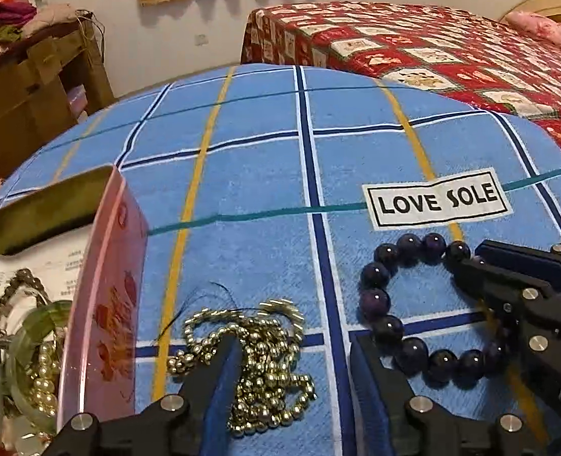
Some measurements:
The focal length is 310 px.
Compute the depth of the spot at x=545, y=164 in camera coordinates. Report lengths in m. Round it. 0.16 metres
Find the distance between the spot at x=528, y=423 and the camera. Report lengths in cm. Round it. 8 centimetres
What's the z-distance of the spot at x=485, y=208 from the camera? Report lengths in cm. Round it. 16 centimetres
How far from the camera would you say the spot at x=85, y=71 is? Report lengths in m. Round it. 1.36 metres
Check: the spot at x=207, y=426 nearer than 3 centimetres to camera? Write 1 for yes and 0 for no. 0
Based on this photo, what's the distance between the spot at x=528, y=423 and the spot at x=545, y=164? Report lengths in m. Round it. 0.18 metres
